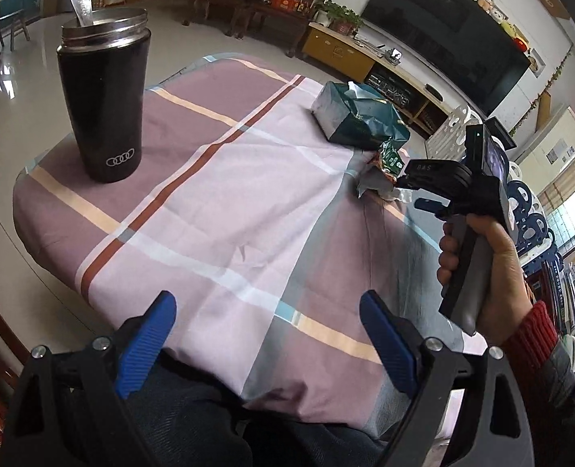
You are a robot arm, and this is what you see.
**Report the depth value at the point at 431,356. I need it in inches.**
In this image, the depth of the point at 431,356 is roughly 2.7 inches.

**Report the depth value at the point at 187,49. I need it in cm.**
Measured from the camera, the point at 187,49 is 136.8 centimetres away.

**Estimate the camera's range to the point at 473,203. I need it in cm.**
The range from the camera to the point at 473,203 is 18.0 centimetres.

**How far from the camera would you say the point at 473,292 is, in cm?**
The estimated depth of the point at 473,292 from the camera is 16.2 centimetres.

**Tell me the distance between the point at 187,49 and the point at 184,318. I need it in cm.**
In the real scene, the point at 187,49 and the point at 184,318 are separated by 199.5 centimetres, point to point.

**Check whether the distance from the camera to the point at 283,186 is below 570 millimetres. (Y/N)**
Y

